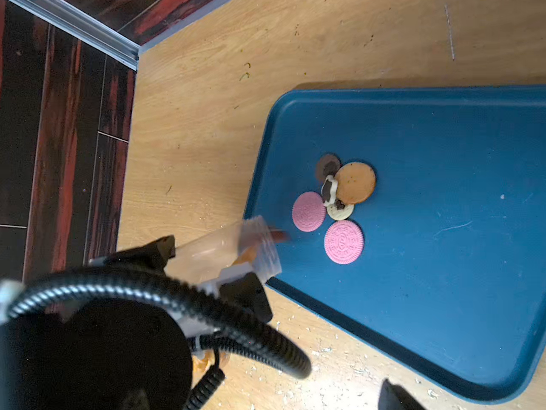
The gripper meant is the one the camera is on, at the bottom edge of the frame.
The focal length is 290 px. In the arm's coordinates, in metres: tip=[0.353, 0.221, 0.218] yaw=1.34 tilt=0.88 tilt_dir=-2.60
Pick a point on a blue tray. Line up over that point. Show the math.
Blue tray: pixel (487, 275)
Where the gripper would land: (414, 327)
Error right in the image ≈ 0.054 m
Error up in the image ≈ 0.042 m
Image right, in the arm's axes = (cos(yaw), sin(yaw)) = (cos(1.34), sin(1.34)) = (0.229, 0.973)
Image up, in the arm's axes = (-sin(yaw), cos(yaw)) = (-0.973, 0.229)
Move = error right · image right + error up · image up = 0.054 · (0.229, 0.973) + 0.042 · (-0.973, 0.229) = (-0.028, 0.062) m
Target = tip + move = (0.353, 0.221) + (-0.028, 0.062) = (0.325, 0.283) m
Length of the move = √((-0.028)² + 0.062²) = 0.068 m
Lined up already (within 0.02 m)? 0.068 ≥ 0.02, so no
